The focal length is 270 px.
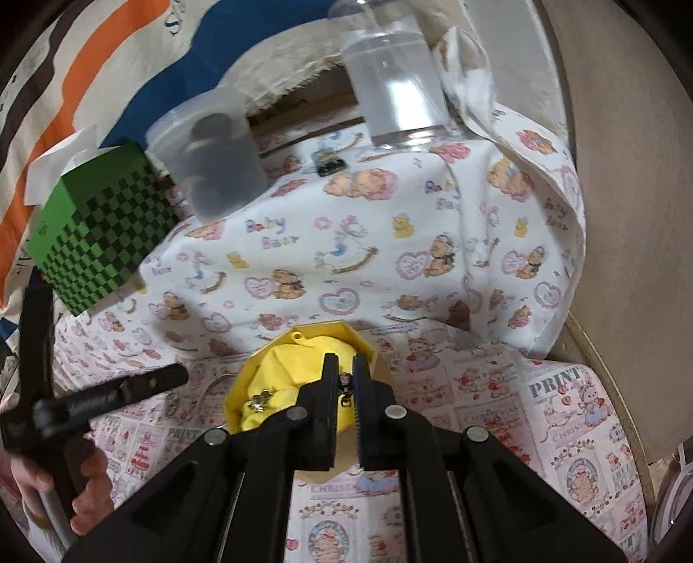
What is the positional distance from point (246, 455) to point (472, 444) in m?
0.07

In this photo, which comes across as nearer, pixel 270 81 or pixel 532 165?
pixel 532 165

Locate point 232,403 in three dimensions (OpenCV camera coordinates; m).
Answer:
(-0.090, 0.089, 0.185)

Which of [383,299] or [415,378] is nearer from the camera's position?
[415,378]

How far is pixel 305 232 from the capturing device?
0.18 meters

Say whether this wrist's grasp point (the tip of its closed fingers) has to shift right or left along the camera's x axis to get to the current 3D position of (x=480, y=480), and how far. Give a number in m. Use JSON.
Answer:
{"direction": "right", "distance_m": 0.032}

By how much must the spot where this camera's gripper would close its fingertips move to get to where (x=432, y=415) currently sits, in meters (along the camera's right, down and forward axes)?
(0.062, 0.052, 0.039)

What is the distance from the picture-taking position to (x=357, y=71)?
0.509 feet

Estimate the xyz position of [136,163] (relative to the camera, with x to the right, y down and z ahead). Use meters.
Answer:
(-0.247, -0.152, 0.213)

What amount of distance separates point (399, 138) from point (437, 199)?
0.224ft

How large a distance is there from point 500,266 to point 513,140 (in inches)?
4.25

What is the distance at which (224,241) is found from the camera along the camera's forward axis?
0.623ft

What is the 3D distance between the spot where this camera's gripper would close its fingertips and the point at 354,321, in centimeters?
12.0

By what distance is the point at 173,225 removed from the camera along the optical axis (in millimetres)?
278

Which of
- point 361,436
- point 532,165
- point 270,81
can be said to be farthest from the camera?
point 270,81

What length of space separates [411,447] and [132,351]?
402 mm

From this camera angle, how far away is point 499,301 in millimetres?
228

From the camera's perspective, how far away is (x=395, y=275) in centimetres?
20.7

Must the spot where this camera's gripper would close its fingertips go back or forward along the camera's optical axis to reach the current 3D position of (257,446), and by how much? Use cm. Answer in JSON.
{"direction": "back", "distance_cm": 6.8}

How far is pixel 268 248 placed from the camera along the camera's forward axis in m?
0.19

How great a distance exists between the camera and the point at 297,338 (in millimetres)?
228

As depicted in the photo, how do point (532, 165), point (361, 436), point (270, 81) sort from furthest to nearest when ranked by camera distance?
point (270, 81)
point (532, 165)
point (361, 436)

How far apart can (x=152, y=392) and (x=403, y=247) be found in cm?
21.2

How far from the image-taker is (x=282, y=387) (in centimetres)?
19.9

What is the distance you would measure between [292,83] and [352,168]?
3.79 inches

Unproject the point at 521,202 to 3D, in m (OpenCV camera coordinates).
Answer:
(0.137, -0.070, 0.165)

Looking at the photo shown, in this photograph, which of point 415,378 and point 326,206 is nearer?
point 326,206
